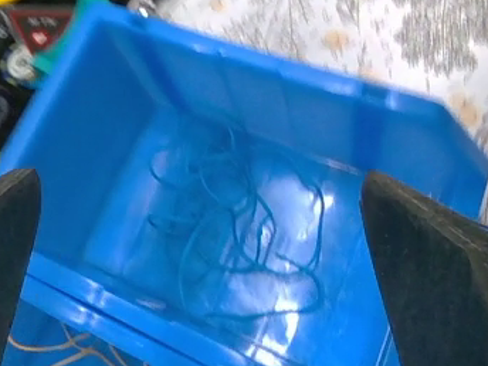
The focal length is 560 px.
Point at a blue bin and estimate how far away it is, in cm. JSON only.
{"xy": [146, 104], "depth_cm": 40.3}
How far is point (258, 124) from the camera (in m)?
0.367
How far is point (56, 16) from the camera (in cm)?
44.9
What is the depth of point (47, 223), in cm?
33.7
